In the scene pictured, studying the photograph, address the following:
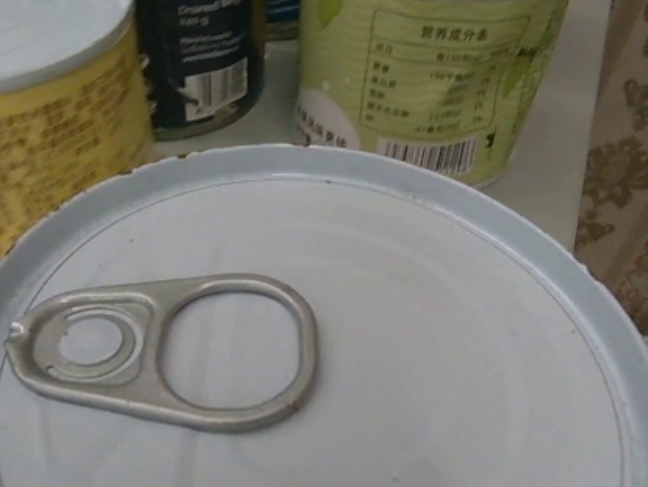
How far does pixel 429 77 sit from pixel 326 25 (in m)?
0.031

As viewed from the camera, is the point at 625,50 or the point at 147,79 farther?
the point at 625,50

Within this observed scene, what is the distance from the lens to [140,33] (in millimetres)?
175

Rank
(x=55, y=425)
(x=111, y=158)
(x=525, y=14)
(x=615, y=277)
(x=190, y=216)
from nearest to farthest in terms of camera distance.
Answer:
(x=55, y=425)
(x=190, y=216)
(x=111, y=158)
(x=525, y=14)
(x=615, y=277)

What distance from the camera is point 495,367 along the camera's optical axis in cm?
6.2

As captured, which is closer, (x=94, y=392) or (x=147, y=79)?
(x=94, y=392)

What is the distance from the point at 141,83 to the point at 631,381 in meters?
0.117

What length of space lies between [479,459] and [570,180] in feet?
0.540

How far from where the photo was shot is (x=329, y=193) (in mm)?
80

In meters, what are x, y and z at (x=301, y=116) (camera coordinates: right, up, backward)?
(-0.007, 0.039, -0.194)

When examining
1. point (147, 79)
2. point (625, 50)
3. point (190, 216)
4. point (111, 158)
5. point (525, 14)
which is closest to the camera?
point (190, 216)

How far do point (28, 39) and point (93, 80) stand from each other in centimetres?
1.4

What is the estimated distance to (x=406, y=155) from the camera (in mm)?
177

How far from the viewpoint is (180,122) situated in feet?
0.644

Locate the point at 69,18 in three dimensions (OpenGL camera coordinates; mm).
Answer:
(-51, 45, -123)

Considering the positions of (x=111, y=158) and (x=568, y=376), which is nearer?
(x=568, y=376)

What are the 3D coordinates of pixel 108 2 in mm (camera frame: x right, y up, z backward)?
(-46, 51, -130)

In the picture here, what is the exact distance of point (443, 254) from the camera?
0.073m

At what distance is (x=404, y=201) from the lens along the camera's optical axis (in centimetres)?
8.0

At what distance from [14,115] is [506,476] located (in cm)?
10.3

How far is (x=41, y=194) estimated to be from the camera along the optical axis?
0.124 metres

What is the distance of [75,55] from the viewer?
0.369 feet

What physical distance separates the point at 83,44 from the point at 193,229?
0.205 feet
